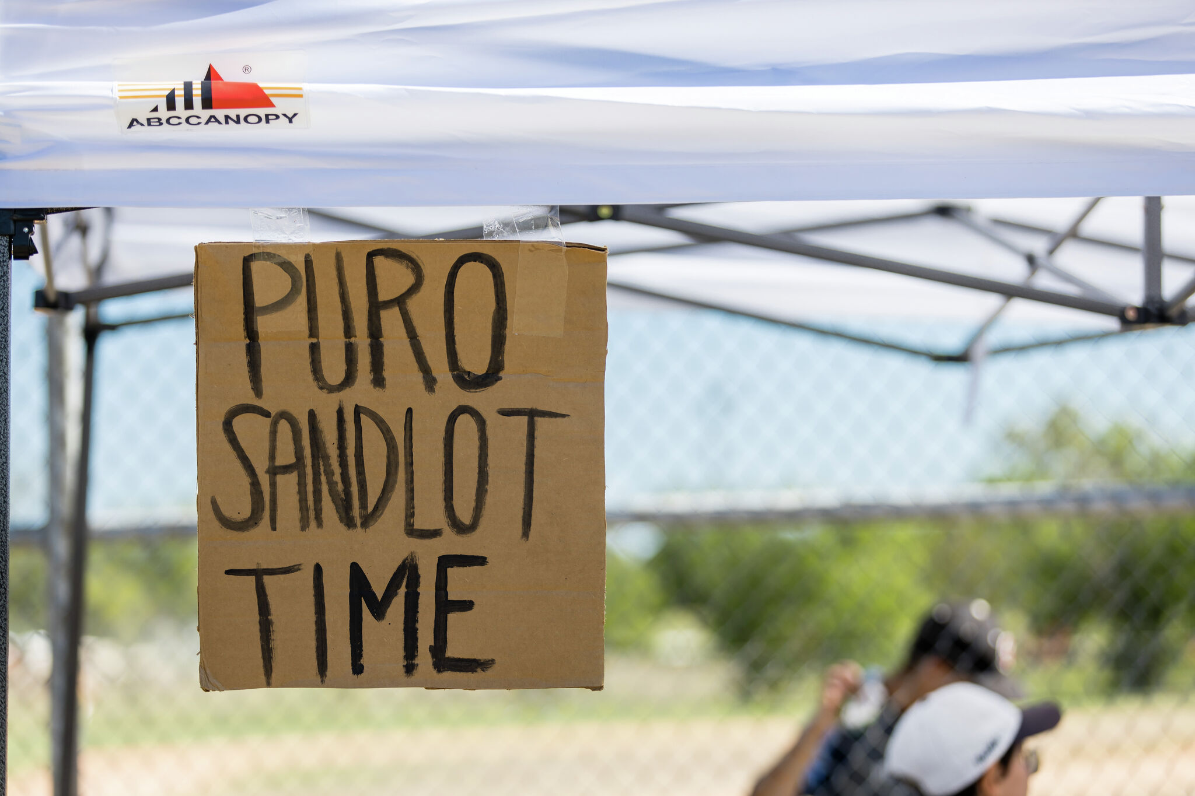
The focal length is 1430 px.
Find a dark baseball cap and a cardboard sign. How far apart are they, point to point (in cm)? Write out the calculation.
Dark baseball cap: pixel (968, 644), depth ≈ 282.0 cm
Cardboard sign: pixel (399, 466), depth ≈ 149.2 cm
Gap in the image plane ≈ 102.5 cm
Depth gap = 282.0 − 149.2 = 132.8 cm
Total distance = √(gap in the image plane² + depth gap²) = √(102.5² + 132.8²) = 167.8 cm
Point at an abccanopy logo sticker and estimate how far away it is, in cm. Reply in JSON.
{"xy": [209, 104], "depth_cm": 140.0}
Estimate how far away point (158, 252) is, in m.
2.368
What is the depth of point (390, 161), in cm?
141.1
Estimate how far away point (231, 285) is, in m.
1.493
